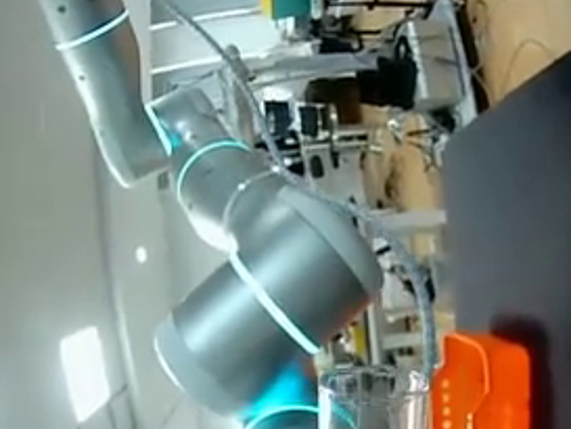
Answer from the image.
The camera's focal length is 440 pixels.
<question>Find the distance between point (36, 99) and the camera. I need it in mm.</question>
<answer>That's 2745 mm.</answer>
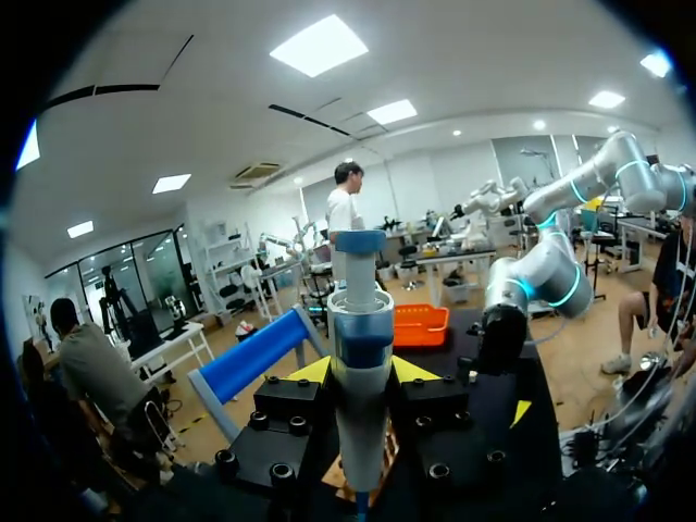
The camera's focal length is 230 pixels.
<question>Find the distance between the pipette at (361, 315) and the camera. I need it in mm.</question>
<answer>That's 81 mm.</answer>
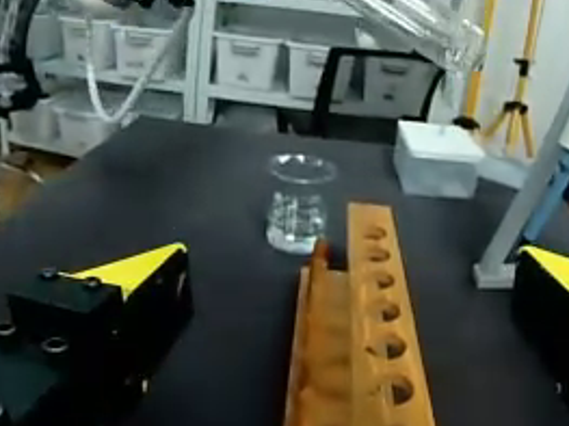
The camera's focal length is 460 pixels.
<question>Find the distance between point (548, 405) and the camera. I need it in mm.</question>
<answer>That's 270 mm.</answer>
